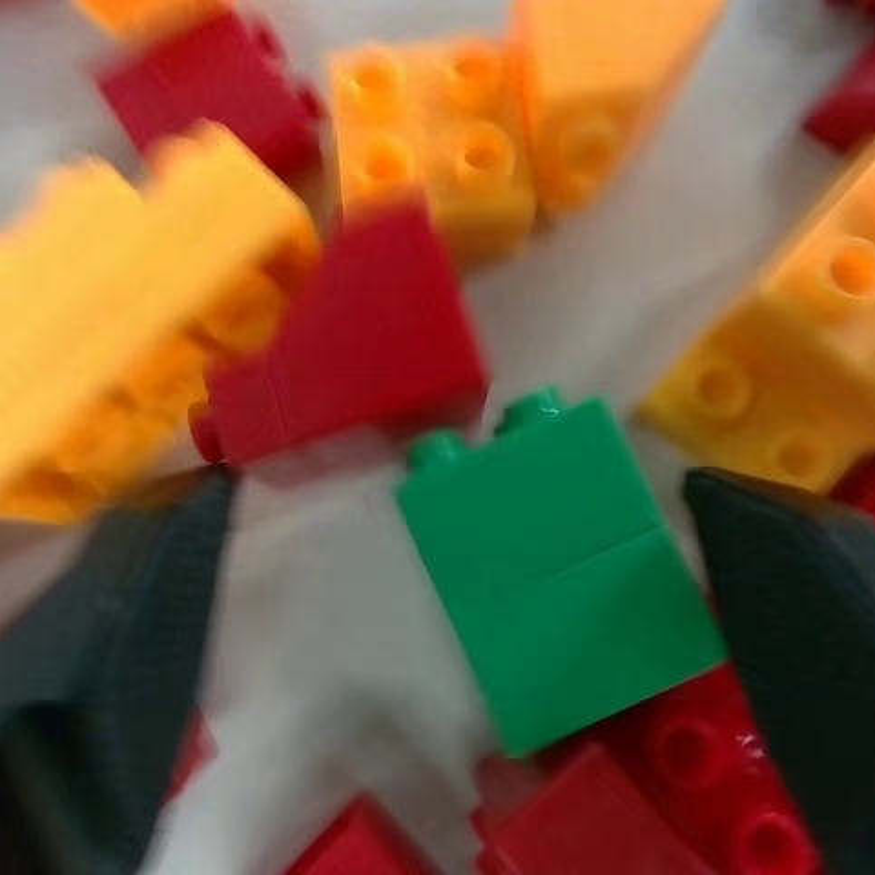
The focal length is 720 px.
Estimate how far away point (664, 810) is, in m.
0.091
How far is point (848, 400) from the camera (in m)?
0.100
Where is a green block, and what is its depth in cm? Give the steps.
Location: (575, 602)
Edges: (496, 439), (620, 709)
Size in pixels = √((620 − 496)² + (709 − 439)²) = 297 px
Real size ≈ 3.7 cm
Distance = focal length × real size / size in pixels = 720 × 3.7 / 297 = 9.0 cm
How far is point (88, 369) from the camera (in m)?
0.095
